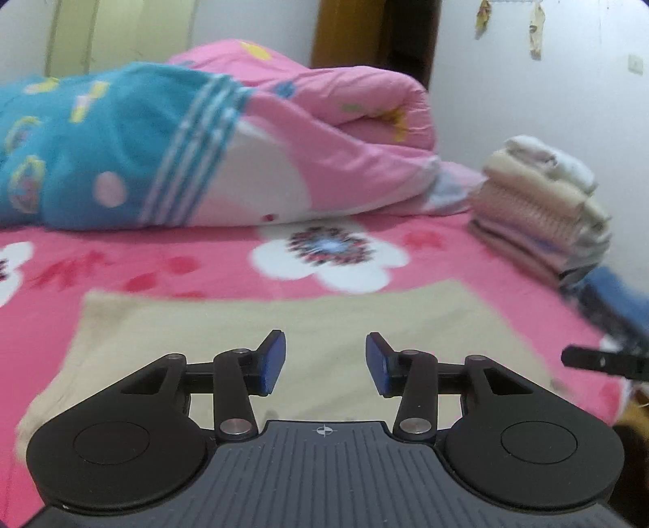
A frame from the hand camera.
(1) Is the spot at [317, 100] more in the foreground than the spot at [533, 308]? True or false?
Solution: False
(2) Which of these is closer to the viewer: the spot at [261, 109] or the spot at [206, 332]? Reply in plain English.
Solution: The spot at [206, 332] is in front.
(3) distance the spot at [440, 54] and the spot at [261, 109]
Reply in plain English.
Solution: Roughly 2072 mm.
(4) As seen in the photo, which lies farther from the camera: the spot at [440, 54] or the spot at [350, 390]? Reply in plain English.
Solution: It would be the spot at [440, 54].
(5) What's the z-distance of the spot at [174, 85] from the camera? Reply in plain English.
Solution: About 341 mm from the camera.
